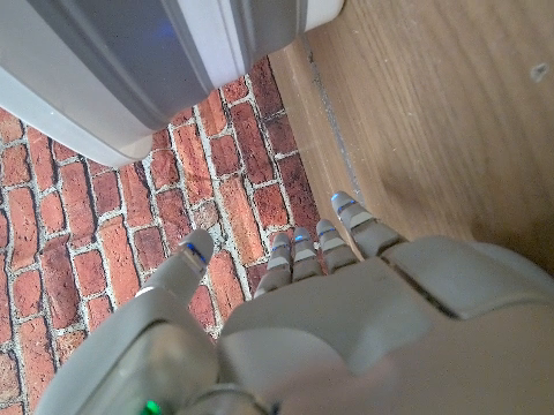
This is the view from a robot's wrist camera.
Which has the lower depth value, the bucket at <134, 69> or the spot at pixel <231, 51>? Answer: bucket at <134, 69>
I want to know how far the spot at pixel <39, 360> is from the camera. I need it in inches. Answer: 19.7
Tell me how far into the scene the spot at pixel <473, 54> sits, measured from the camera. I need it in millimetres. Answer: 108
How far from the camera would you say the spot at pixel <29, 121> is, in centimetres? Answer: 12.7
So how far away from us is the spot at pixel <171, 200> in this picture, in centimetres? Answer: 56.0
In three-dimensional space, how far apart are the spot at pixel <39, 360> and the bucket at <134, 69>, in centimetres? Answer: 65.1
